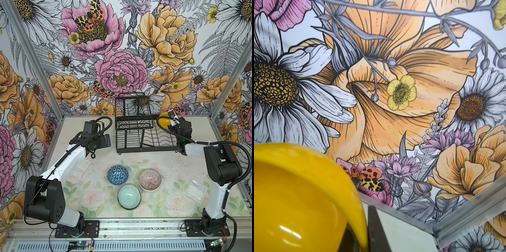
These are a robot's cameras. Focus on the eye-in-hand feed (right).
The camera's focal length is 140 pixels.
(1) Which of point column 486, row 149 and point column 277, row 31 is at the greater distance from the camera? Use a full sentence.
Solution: Between point column 486, row 149 and point column 277, row 31, the object deeper in the scene is point column 486, row 149.
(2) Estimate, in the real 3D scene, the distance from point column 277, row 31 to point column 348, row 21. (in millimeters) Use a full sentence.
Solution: The estimated distance from point column 348, row 21 to point column 277, row 31 is 121 mm.
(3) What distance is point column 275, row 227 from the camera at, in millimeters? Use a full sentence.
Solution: The range from the camera to point column 275, row 227 is 99 mm.
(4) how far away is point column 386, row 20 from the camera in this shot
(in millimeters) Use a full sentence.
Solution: Measured from the camera, point column 386, row 20 is 238 mm away.
